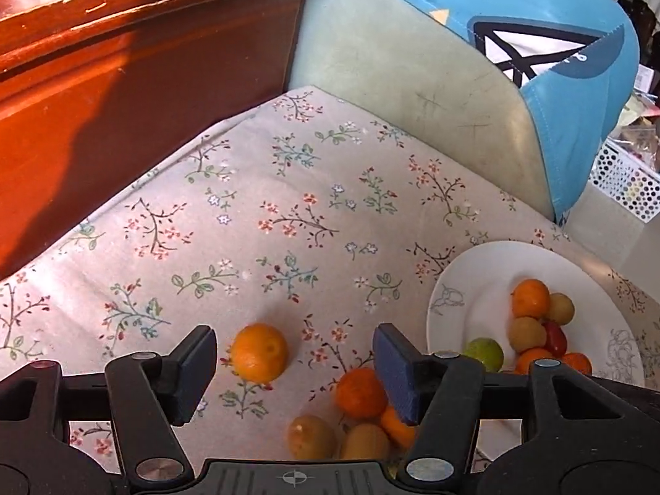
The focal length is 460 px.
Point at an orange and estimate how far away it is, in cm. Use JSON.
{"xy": [259, 350], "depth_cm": 25.2}
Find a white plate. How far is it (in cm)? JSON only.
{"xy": [472, 294], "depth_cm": 32.5}
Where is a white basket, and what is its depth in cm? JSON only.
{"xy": [620, 174], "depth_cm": 106.7}
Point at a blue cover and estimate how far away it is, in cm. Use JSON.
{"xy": [527, 12], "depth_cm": 32.5}
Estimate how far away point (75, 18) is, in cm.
20.9
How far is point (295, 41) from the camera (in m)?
0.461
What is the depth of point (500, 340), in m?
0.306
